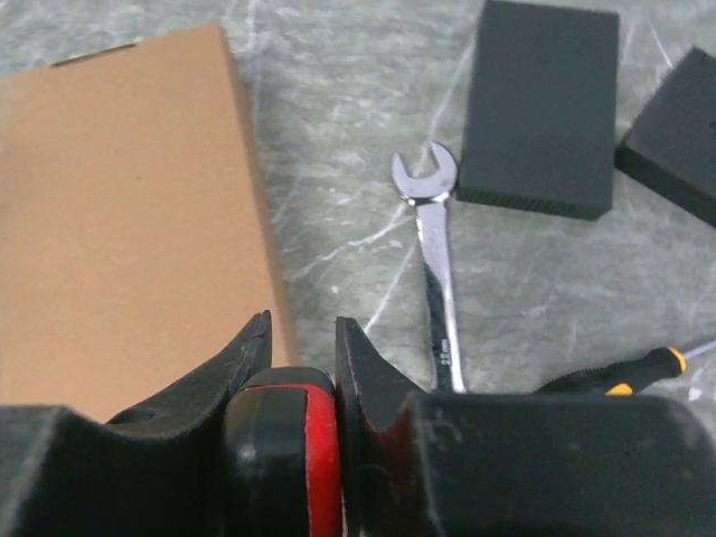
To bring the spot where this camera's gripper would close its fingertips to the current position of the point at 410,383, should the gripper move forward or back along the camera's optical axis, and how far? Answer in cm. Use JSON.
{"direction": "back", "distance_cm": 5.8}

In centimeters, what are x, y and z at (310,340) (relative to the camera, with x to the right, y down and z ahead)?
(-3.3, 5.0, 33.3)

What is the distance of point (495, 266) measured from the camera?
346 mm

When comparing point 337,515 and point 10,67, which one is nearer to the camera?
point 337,515

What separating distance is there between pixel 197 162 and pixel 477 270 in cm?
20.1

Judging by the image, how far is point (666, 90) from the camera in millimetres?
354

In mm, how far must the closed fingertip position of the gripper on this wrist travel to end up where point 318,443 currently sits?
74

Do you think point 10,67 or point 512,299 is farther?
point 10,67

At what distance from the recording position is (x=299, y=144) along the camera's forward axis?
371mm

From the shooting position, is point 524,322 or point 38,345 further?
point 524,322

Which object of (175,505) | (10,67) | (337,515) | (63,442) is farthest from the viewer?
(10,67)

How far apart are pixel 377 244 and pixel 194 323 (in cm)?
14.2

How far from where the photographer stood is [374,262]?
347 millimetres

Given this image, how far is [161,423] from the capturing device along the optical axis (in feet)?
0.22

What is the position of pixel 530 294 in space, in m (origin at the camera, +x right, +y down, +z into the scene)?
(0.118, 0.018, 0.341)

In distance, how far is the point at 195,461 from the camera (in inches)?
2.39

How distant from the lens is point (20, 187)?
0.29m

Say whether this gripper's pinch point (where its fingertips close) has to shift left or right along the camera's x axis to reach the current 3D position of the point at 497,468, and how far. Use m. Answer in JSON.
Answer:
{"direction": "right", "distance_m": 0.025}

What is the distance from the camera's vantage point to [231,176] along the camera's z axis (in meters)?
0.29

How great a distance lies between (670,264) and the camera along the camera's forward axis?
1.138ft

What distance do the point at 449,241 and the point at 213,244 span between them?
16.5 centimetres

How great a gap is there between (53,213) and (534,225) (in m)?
0.32

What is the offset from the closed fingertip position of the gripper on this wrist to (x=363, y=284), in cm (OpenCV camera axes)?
(1.8, -0.7, 19.5)

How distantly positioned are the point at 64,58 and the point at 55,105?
0.12 m

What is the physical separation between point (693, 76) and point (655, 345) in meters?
0.19

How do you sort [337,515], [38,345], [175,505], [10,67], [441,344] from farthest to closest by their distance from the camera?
[10,67], [441,344], [38,345], [337,515], [175,505]

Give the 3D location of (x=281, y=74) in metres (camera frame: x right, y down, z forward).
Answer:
(-0.063, -0.157, 0.387)
